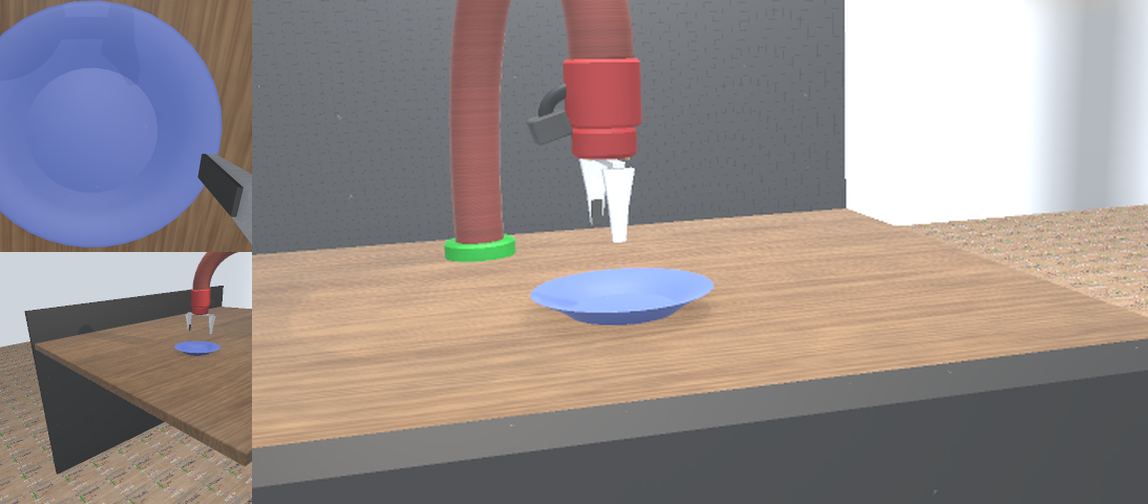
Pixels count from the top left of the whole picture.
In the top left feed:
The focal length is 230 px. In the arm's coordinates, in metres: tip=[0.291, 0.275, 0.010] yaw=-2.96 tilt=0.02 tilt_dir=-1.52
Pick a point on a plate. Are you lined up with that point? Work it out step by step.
Plate: at (92, 123)
Going straight down, the gripper lands at: (93, 121)
Offset right in the picture ≈ -0.001 m
Offset up in the picture ≈ -0.002 m
Picture right, in the arm's axes = (cos(yaw), sin(yaw)) = (cos(-2.96), sin(-2.96)) = (-0.984, -0.181)
Picture up, in the arm's axes = (-sin(yaw), cos(yaw)) = (0.181, -0.984)
Move = offset right × picture right + offset up × picture up = -0.001 × (-0.984, -0.181) + (-0.002) × (0.181, -0.984) = (0.001, 0.002) m
New position = tip + move = (0.291, 0.275) + (0.001, 0.002) = (0.292, 0.277) m
Distance to move = √(0.001² + 0.002²) = 0.002 m
Lined up (within 0.02 m)? 0.002 < 0.02, so yes
